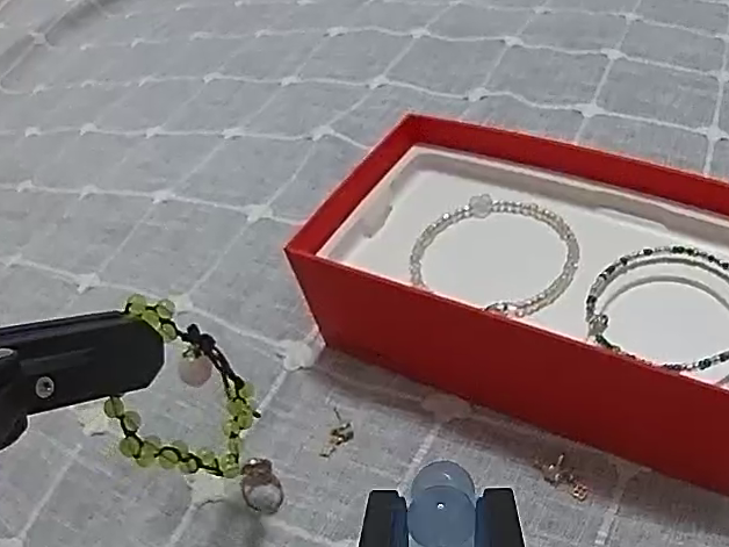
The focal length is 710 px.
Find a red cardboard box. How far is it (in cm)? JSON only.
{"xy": [694, 429], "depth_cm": 21.8}
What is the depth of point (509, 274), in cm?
27.3
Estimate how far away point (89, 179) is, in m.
0.431
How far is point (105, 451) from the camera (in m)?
0.279
